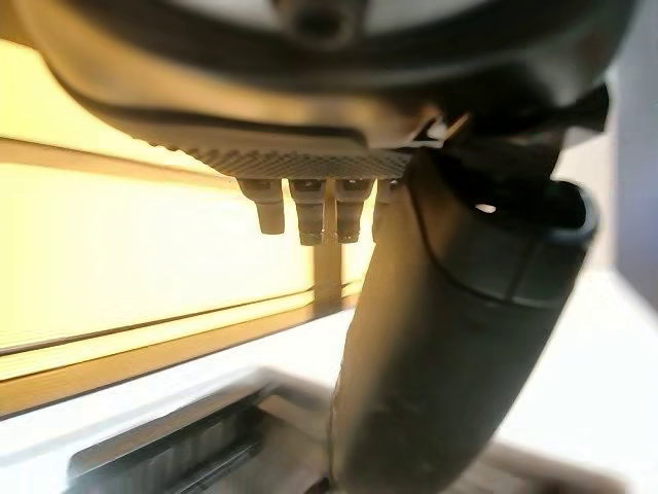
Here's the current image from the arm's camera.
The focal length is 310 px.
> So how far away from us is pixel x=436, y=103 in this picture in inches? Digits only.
2.0
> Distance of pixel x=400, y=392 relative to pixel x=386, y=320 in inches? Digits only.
0.7
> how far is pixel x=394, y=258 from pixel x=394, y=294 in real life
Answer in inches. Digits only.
0.3
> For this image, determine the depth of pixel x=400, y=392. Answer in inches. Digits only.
2.8
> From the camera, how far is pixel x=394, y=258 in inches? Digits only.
2.6
